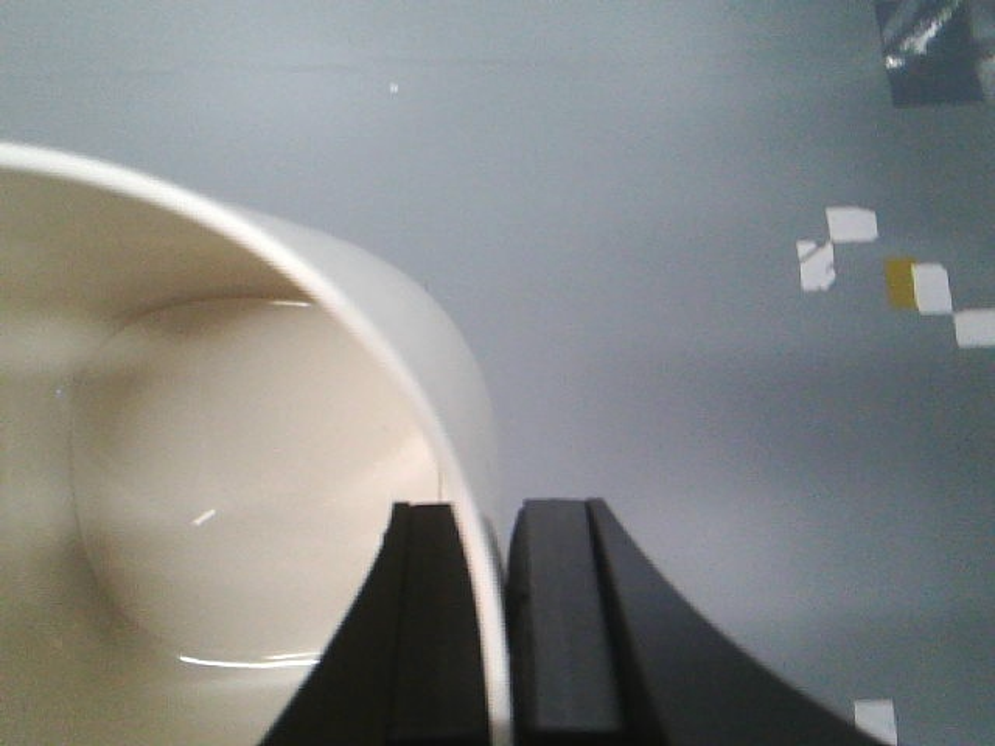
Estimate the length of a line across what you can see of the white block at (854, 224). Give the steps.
Real span ≈ 6.9 cm
Edge pixels: (827, 224), (876, 224)
Span in pixels = 876 - 827 = 49 px
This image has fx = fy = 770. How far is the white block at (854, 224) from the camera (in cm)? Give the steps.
Distance from the camera = focal length · real span / span in pixels = 770 · 6.9 / 49 = 108.4 cm
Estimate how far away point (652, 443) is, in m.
1.074
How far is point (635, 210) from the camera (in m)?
1.176
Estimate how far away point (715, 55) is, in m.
1.247
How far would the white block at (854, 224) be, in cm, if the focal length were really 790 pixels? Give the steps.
Distance from the camera = focal length · real span / span in pixels = 790 · 6.9 / 49 = 111.2 cm
